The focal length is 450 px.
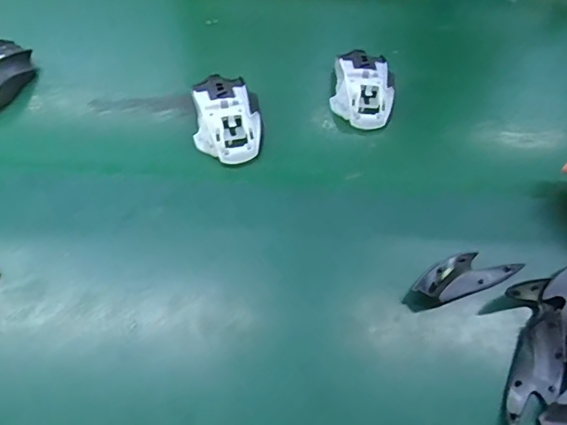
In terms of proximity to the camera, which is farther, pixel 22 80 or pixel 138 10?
pixel 138 10

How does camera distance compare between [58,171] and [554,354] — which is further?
[58,171]

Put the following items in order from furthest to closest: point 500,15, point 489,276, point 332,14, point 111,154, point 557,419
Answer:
1. point 332,14
2. point 500,15
3. point 111,154
4. point 489,276
5. point 557,419

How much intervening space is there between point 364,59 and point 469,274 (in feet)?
0.828

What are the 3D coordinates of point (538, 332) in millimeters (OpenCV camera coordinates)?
(203, 95, 358)

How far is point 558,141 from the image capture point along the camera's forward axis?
2.784ft

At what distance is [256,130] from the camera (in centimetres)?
44.3

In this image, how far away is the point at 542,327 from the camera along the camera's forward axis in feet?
1.179

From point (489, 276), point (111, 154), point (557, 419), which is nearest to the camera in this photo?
point (557, 419)

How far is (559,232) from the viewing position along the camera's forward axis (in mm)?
455

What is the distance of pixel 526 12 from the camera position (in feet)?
2.020

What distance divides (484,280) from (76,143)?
402 millimetres

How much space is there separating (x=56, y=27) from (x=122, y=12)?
0.403 feet

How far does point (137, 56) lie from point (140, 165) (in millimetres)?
403

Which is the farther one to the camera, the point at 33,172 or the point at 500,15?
the point at 500,15

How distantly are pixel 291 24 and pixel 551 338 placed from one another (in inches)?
24.06

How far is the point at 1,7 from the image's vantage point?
705mm

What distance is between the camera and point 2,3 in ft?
2.298

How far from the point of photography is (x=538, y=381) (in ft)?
1.118

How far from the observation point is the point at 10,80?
464 millimetres

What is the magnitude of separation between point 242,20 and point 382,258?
0.458 m

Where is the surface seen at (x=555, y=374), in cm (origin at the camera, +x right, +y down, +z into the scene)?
(20.5, 12.2, 33.9)

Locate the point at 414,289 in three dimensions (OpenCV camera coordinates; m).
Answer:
(0.105, 0.062, 0.361)
